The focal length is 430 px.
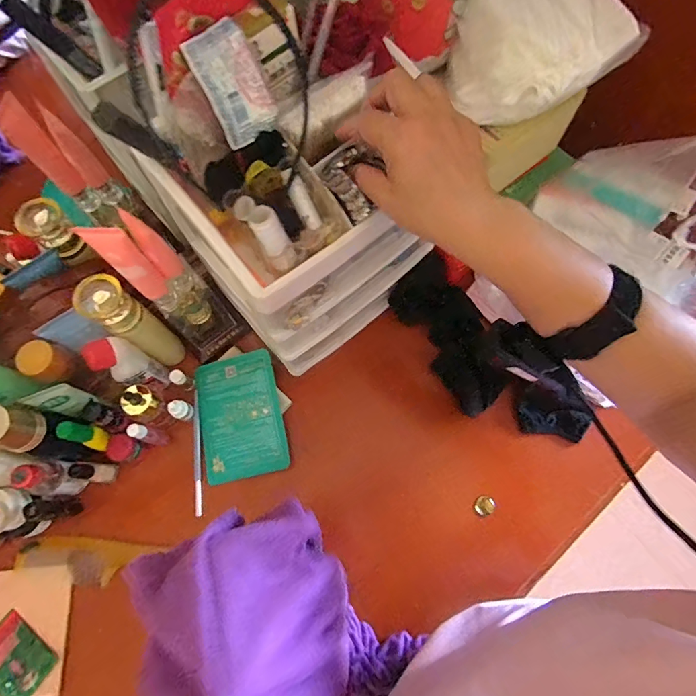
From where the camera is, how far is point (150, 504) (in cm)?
50.1

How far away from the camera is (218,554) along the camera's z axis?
25.9 cm

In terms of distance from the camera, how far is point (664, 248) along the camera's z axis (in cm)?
46.1

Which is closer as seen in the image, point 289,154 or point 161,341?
point 289,154

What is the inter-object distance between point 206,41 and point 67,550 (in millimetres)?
532

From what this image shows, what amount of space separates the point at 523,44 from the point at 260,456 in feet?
1.580

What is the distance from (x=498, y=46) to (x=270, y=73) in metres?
0.197

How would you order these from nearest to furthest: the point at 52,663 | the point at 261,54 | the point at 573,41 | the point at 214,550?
the point at 214,550, the point at 261,54, the point at 573,41, the point at 52,663

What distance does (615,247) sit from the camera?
1.533ft

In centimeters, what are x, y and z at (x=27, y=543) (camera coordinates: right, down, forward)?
(-35.9, 21.9, 47.8)

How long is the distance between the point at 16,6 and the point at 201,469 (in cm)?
44.6

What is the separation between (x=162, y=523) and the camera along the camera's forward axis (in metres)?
0.493

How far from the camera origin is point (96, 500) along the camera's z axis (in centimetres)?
50.6

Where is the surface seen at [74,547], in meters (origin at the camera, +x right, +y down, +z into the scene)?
(-0.313, 0.229, 0.489)

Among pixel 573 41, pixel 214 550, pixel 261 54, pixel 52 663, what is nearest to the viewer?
pixel 214 550

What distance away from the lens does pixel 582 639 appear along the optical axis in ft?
0.716

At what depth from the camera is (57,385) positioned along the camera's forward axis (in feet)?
1.436

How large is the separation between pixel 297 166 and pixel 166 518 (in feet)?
1.352

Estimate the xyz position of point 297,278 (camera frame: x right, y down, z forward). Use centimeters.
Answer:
(-4.2, -5.7, 35.2)

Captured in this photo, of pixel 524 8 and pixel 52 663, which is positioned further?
pixel 52 663

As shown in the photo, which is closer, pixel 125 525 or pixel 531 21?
pixel 531 21

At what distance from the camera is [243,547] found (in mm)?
267

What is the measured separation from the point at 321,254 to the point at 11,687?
0.531 m
